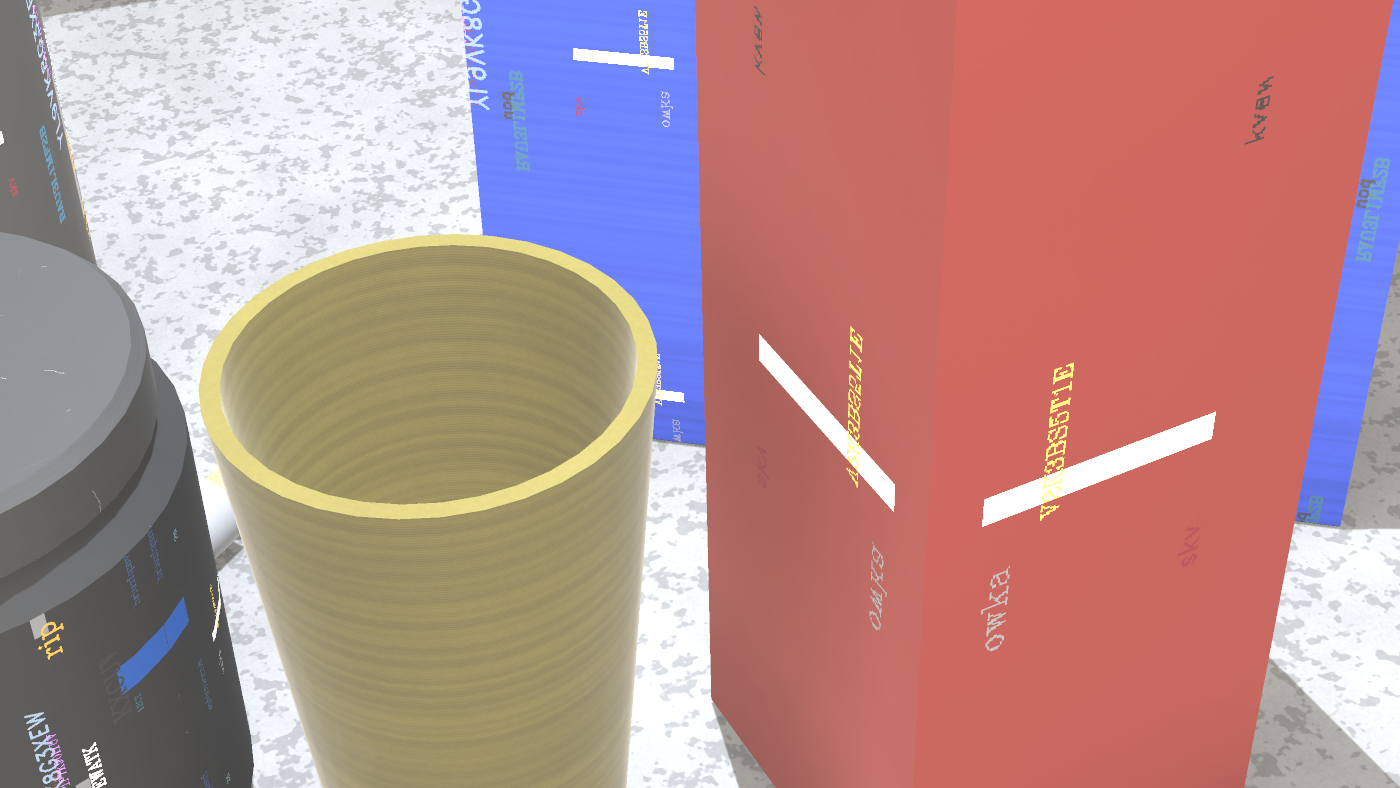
* **point (1383,172) depth (mm):** 422
* **point (1278,373) depth from viewpoint (mm):** 349
* **point (215,542) depth value (mm):** 466
* **point (278,764) vs point (471,301) farther:** point (278,764)
* **distant one of point (268,147), point (780,757):** point (268,147)
